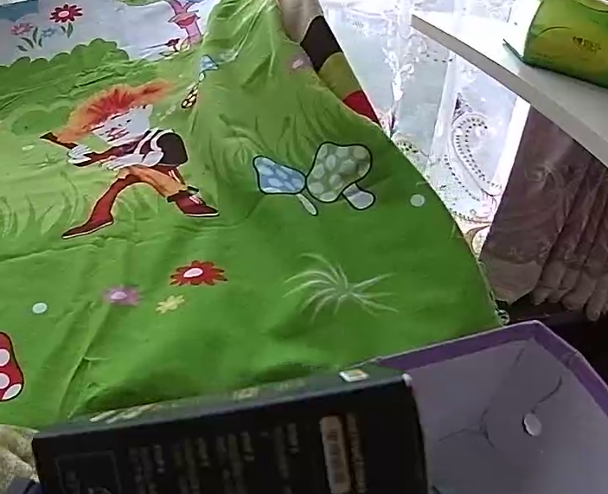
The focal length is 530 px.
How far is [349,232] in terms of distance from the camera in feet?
1.24

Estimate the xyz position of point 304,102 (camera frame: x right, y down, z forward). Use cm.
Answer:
(0.3, -12.0, 43.2)

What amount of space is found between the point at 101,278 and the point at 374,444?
0.28 m

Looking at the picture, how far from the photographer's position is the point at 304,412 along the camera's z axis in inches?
3.98

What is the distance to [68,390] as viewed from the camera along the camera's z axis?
260mm

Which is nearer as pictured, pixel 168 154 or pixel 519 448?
pixel 519 448

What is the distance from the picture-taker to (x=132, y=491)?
0.10 meters

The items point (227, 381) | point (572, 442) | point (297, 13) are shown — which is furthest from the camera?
point (297, 13)

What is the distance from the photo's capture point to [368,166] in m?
0.40

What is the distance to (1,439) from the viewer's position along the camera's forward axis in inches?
8.18

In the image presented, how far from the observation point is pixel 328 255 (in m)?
0.34

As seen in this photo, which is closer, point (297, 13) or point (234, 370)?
point (234, 370)

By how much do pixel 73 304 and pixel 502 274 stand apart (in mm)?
952

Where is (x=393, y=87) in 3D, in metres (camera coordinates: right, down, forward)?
(0.147, -0.260, 0.834)

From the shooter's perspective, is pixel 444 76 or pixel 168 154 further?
pixel 444 76

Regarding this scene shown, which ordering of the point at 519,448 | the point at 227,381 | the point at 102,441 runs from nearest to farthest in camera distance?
the point at 102,441 → the point at 227,381 → the point at 519,448

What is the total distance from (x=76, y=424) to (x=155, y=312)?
211 mm

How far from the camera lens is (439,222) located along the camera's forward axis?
14.37 inches

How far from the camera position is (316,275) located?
0.33 meters

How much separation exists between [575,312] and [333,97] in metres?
0.97

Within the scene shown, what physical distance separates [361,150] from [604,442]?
26.4 cm

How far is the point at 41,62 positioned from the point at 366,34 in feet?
1.55

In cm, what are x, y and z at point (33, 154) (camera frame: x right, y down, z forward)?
(-27.0, -10.4, 48.9)
